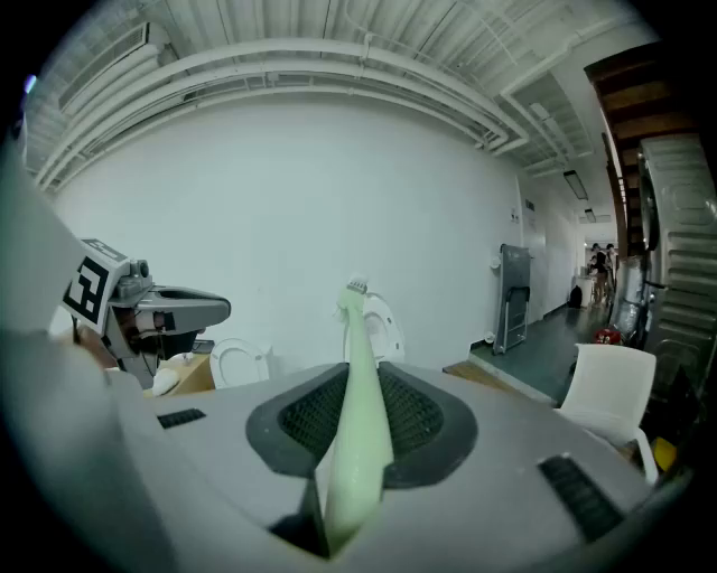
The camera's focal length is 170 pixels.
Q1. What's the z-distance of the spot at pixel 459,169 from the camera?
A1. Roughly 4.4 ft

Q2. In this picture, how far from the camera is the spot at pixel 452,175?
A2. Roughly 4.3 ft

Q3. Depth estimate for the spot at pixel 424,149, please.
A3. Roughly 4.0 ft

